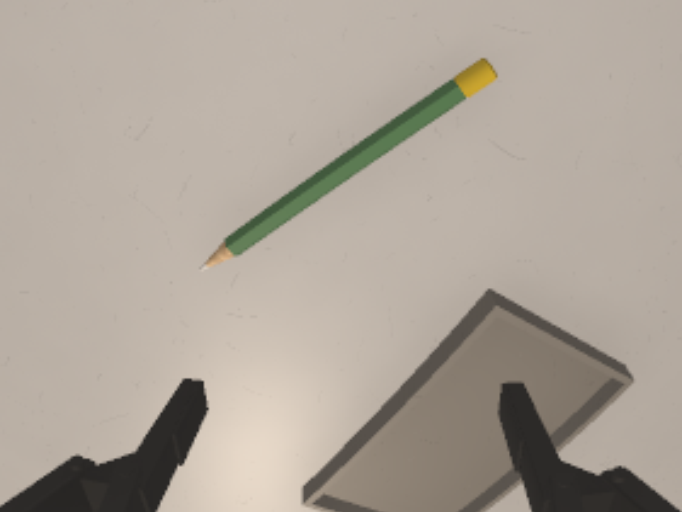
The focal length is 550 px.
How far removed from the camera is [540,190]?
0.211 metres

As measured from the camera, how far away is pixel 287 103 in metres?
0.193

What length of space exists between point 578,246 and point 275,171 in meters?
0.134

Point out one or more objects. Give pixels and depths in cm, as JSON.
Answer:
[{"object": "pencil", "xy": [355, 158], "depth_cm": 19.5}, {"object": "tray", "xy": [459, 423], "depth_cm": 27.3}]

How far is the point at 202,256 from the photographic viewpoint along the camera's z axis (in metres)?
0.224

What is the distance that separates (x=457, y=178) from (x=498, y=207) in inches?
0.88

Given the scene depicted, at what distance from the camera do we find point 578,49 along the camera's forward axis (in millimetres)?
182

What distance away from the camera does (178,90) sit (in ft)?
0.621

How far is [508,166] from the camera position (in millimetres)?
205

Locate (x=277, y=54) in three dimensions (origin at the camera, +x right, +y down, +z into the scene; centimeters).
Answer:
(-2.3, -7.1, 18.3)

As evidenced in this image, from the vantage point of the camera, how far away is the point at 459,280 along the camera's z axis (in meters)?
0.232

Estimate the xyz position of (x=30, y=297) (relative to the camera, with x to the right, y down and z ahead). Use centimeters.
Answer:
(-15.0, 2.2, 23.6)

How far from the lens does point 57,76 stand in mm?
184
